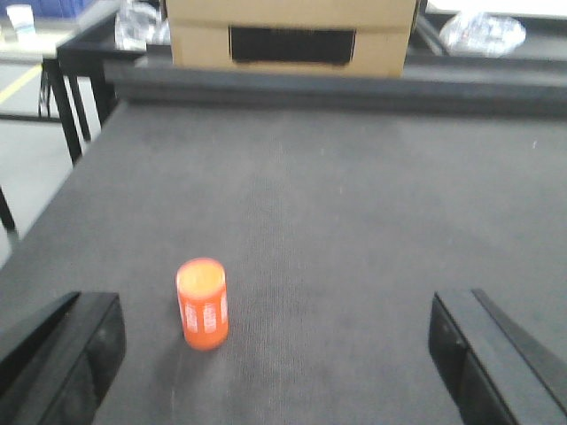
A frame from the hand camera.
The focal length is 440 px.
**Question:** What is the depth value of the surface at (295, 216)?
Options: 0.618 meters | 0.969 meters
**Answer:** 0.618 meters

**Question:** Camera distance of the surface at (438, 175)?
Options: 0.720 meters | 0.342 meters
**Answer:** 0.720 meters

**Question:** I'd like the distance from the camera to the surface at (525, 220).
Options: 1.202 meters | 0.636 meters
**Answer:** 0.636 meters

